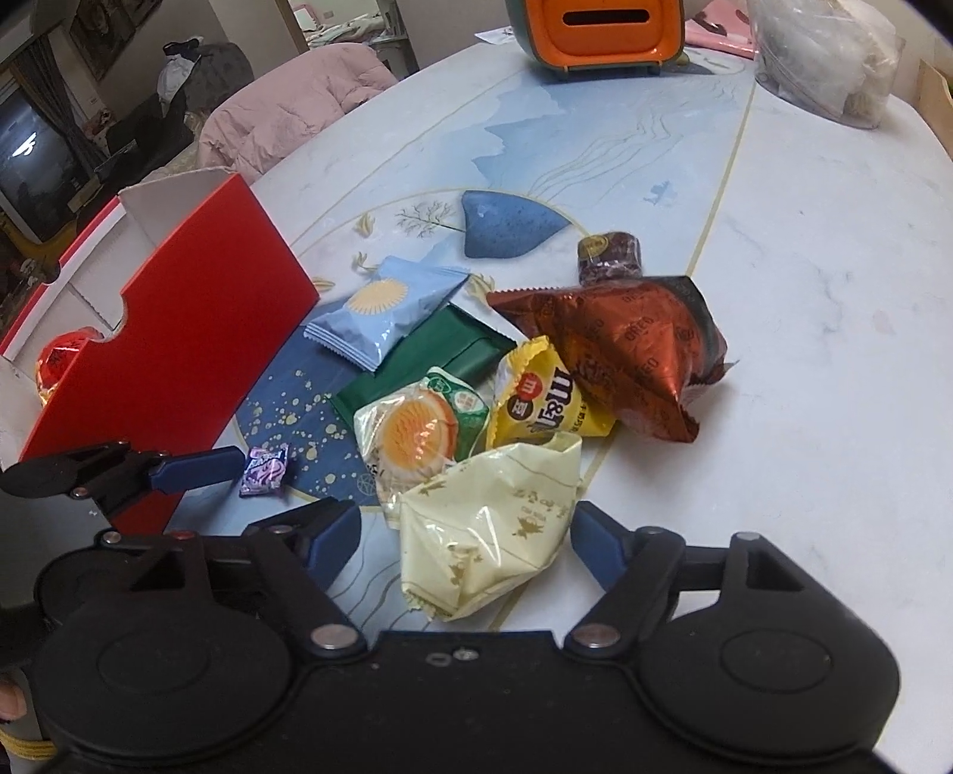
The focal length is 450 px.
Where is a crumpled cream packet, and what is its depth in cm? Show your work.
Pixel: (486, 530)
Edges: (400, 573), (580, 475)
Apparent span = sqrt((580 - 400)^2 + (573 - 475)^2) = 205 px
Physical span: about 6.1 cm
Distance from the camera = focal length * physical span / apparent span = 450 * 6.1 / 205 = 13.4 cm
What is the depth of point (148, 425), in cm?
19.8
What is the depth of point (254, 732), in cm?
3.6
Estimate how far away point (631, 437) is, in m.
0.19
